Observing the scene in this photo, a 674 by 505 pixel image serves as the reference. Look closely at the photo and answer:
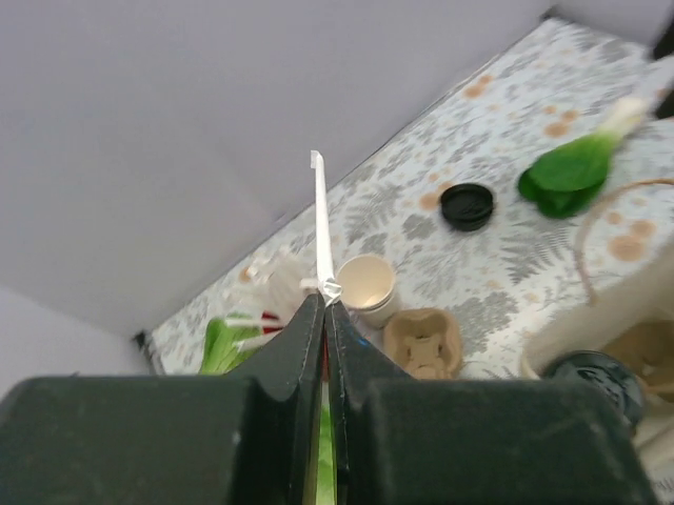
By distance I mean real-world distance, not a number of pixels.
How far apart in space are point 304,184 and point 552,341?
0.601 metres

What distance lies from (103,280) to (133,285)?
0.055 meters

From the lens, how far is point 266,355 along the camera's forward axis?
90 mm

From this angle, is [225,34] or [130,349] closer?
[225,34]

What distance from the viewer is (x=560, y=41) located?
856 millimetres

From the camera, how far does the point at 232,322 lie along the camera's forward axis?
0.588 meters

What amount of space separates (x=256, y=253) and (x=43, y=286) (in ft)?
1.253

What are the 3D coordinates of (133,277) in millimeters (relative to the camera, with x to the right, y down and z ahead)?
(-374, 40, 786)

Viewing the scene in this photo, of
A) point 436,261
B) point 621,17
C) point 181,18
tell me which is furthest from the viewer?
point 621,17

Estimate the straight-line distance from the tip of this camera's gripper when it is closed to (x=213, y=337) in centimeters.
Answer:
51.0

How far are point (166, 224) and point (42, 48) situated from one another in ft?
1.056

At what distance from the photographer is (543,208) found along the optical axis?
2.198ft

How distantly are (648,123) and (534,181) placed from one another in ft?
0.816

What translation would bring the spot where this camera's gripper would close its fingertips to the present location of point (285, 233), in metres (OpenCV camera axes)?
(-0.088, -0.067, 0.718)

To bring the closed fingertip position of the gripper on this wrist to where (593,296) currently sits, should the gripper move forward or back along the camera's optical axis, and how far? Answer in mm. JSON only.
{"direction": "forward", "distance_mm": 195}

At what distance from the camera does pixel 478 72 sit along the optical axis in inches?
35.33

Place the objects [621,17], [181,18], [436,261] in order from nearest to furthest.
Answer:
1. [181,18]
2. [436,261]
3. [621,17]

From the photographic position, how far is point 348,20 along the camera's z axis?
0.700 metres

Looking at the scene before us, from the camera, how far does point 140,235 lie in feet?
2.430

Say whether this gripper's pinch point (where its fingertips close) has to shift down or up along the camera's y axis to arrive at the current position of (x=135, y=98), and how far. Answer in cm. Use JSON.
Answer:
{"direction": "up", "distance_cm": 25.1}

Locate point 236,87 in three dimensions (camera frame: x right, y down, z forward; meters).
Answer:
(-0.151, -0.275, 0.672)

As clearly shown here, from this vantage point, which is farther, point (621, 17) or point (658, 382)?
point (621, 17)

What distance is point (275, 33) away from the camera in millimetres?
651

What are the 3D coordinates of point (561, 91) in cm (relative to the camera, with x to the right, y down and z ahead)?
(45.2, -32.1, 79.2)

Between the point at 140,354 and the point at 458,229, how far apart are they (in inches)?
27.29

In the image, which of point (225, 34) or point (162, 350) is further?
point (162, 350)

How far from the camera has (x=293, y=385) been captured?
0.072 meters
